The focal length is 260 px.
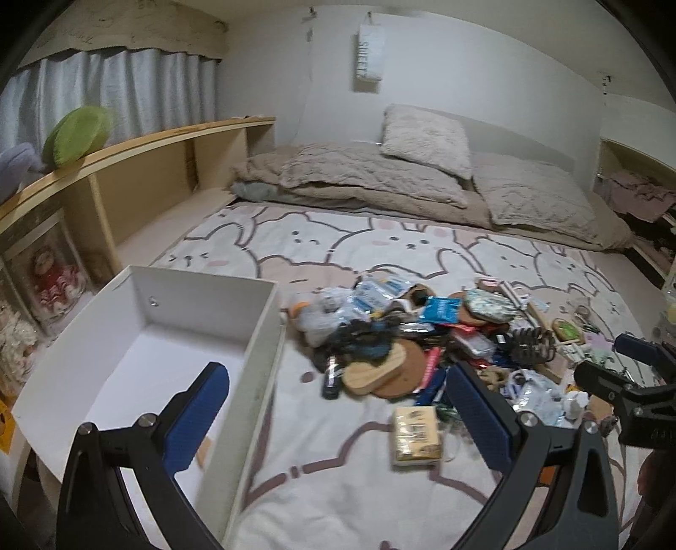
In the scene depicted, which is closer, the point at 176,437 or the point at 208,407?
the point at 176,437

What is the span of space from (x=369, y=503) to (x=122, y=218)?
901 millimetres

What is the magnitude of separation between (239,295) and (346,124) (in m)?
1.099

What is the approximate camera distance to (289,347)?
0.390 metres

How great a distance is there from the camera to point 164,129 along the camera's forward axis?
2.353 ft

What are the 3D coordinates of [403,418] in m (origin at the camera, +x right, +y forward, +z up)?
(0.081, 0.276, -0.151)

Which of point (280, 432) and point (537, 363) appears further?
point (537, 363)

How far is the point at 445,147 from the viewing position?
852 mm

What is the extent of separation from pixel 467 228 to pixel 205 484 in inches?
36.69

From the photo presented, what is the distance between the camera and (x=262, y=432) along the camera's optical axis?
26.8 centimetres

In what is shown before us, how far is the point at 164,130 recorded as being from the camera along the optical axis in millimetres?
717

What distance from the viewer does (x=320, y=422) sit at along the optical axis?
0.954 feet

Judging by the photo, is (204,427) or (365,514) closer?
(204,427)

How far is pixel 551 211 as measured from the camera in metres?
0.758

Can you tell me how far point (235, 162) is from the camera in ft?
2.917

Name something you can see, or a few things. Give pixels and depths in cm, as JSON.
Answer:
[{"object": "yellow packet", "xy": [416, 436], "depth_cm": 25.5}, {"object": "white open box", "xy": [262, 339], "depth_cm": 25.5}, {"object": "folded beige blanket", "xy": [380, 178], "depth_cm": 82.3}]

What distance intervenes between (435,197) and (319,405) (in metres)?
0.785

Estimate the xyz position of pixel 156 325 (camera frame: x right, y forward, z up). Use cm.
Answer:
(-31.1, 37.2, -6.0)
